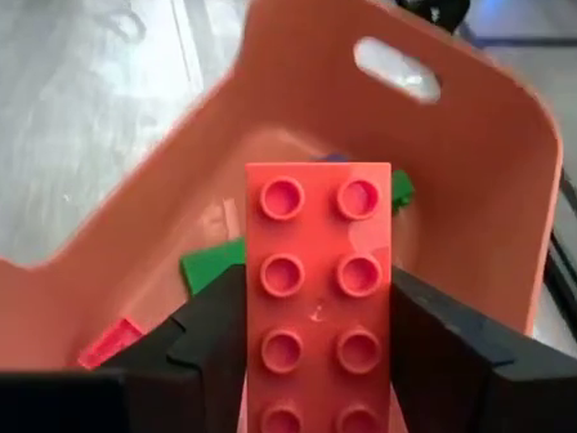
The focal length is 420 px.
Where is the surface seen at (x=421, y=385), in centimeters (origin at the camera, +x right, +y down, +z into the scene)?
(2.5, 3.2, 8.0)

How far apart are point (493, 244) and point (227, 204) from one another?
168mm

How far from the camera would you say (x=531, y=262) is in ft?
0.614

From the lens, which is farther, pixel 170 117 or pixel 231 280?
pixel 170 117

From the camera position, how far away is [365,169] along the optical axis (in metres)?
0.094

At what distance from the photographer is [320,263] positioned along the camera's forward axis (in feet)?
0.304

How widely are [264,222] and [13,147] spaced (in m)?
0.269

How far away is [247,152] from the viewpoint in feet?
1.051

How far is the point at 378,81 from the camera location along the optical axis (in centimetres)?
28.7

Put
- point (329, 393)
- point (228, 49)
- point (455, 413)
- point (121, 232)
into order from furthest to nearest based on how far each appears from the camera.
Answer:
point (228, 49)
point (121, 232)
point (329, 393)
point (455, 413)

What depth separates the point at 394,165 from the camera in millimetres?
323

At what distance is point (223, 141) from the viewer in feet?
0.960

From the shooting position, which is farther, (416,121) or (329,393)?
(416,121)

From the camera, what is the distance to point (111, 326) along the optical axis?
9.29 inches

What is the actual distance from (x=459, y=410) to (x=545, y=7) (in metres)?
3.066

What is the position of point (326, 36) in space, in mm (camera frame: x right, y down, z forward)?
(24, -117, 275)

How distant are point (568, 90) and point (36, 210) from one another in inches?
94.80
